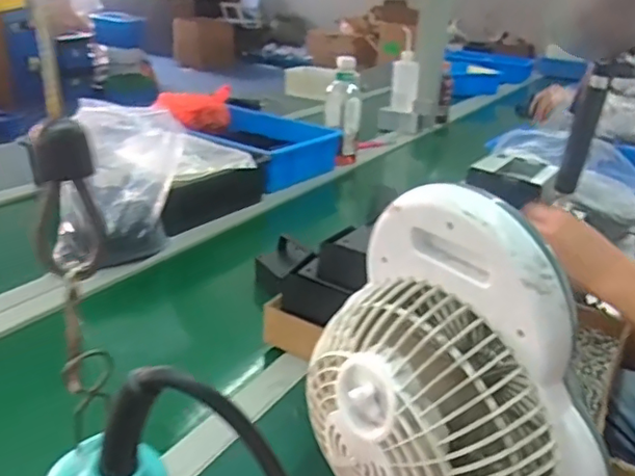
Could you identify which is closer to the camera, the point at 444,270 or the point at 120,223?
the point at 444,270

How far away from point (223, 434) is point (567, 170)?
0.639 meters

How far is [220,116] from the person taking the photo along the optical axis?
4.903 feet

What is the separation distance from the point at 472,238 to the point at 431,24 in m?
1.533

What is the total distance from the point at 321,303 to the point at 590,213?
1.666ft

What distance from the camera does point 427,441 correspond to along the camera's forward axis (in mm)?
384

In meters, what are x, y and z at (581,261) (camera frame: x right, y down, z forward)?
(0.304, 0.027, 0.684)

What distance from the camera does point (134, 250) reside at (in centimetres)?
89.4

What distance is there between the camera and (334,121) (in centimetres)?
148.7

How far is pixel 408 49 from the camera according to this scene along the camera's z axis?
1.805 m

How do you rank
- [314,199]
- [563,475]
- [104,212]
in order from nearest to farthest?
[563,475] < [104,212] < [314,199]

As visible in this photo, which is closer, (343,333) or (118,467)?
(118,467)

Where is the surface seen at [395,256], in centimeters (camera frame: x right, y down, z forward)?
(6.1, 1.4, 46.8)

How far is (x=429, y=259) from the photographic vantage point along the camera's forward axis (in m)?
0.439

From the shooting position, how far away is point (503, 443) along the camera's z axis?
38.6 cm

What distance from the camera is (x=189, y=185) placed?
3.432ft

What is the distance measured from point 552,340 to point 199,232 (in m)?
0.762

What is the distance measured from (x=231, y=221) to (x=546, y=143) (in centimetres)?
62.5

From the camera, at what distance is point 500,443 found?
0.387 metres

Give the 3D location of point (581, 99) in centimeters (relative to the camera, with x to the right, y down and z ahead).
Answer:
(38.4, -20.2, 86.3)

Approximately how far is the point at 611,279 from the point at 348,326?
36.0 cm

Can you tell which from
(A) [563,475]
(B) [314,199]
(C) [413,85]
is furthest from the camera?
(C) [413,85]
